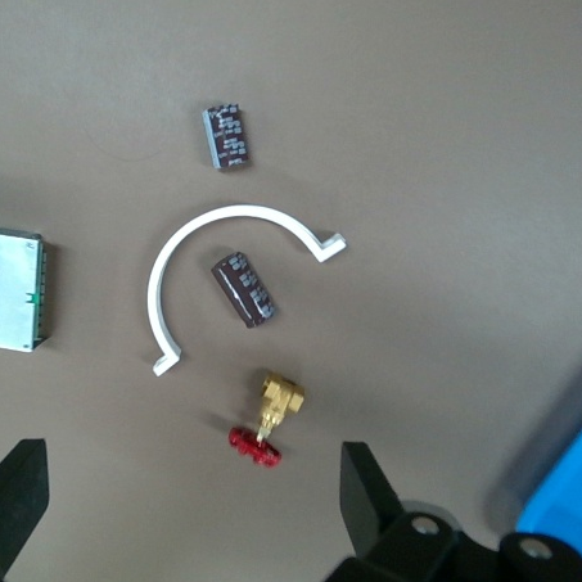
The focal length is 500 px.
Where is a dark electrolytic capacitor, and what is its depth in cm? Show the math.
Pixel: (234, 274)
Opposite edges: (225, 259), (263, 321)
Apparent span = sqrt((263 - 225)^2 + (321 - 259)^2) = 73 px
Real span: about 6.2 cm
Distance from the camera = focal length * real span / apparent span = 500 * 6.2 / 73 = 42.5 cm
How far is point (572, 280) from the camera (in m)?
0.427
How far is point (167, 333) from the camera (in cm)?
44.7
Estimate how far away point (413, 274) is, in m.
0.432
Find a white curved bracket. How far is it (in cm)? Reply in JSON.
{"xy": [325, 249], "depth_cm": 40.9}
